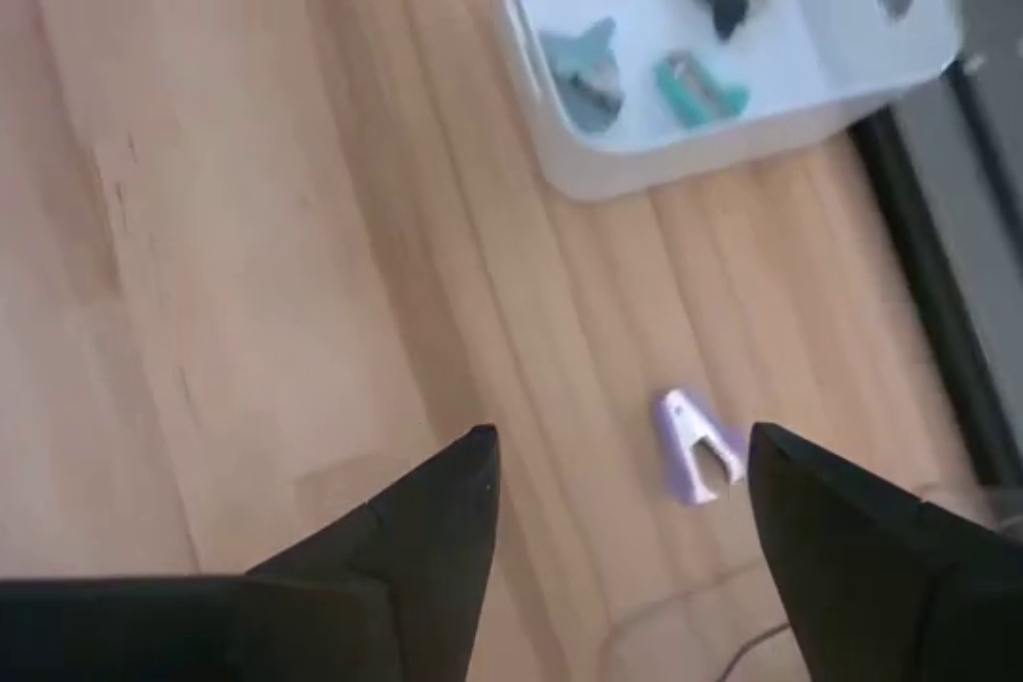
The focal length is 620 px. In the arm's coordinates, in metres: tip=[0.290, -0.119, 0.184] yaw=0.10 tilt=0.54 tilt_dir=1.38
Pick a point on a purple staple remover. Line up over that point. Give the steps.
Purple staple remover: pixel (688, 427)
Where the gripper would land: (526, 444)
Gap right in the image ≈ 0.079 m
Gap up in the image ≈ 0.009 m
Image right, in the arm's axes = (cos(yaw), sin(yaw)) = (cos(0.10), sin(0.10)) = (0.995, 0.100)
Image up, in the arm's axes = (-sin(yaw), cos(yaw)) = (-0.100, 0.995)
Move = gap right × image right + gap up × image up = 0.079 × (0.995, 0.100) + 0.009 × (-0.100, 0.995) = (0.078, 0.017) m
Target = tip + move = (0.290, -0.119) + (0.078, 0.017) = (0.368, -0.102) m
Distance to move = √(0.078² + 0.017²) = 0.080 m
Lined up before the move (within 0.02 m)? 0.080 ≥ 0.02, so no
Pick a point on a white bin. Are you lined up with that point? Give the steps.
White bin: pixel (825, 55)
Where the gripper would land: (526, 444)
Gap right in the image ≈ 0.166 m
Gap up in the image ≈ 0.220 m
Image right, in the arm's axes = (cos(yaw), sin(yaw)) = (cos(0.10), sin(0.10)) = (0.995, 0.100)
Image up, in the arm's axes = (-sin(yaw), cos(yaw)) = (-0.100, 0.995)
Move = gap right × image right + gap up × image up = 0.166 × (0.995, 0.100) + 0.220 × (-0.100, 0.995) = (0.143, 0.236) m
Target = tip + move = (0.290, -0.119) + (0.143, 0.236) = (0.433, 0.117) m
Distance to move = √(0.143² + 0.236²) = 0.276 m
Lined up (within 0.02 m)? 0.276 ≥ 0.02, so no
